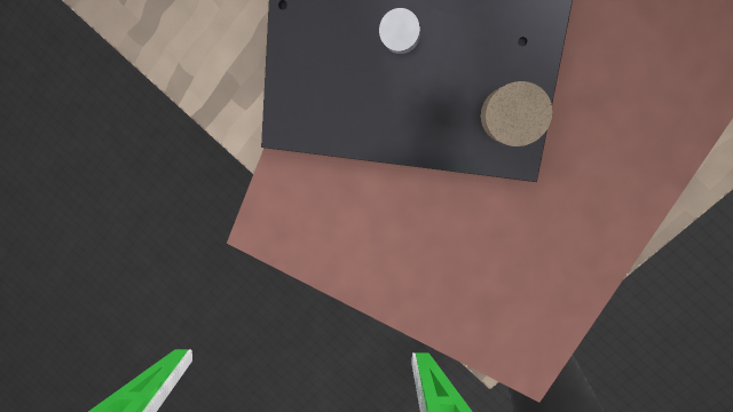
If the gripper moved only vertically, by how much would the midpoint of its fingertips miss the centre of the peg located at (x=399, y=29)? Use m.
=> Around 0.136 meters.
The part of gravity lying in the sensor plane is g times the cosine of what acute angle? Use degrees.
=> Around 75°.
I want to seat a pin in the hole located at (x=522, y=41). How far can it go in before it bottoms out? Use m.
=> Around 0.007 meters.
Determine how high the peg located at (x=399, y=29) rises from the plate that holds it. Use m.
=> Around 0.013 meters.
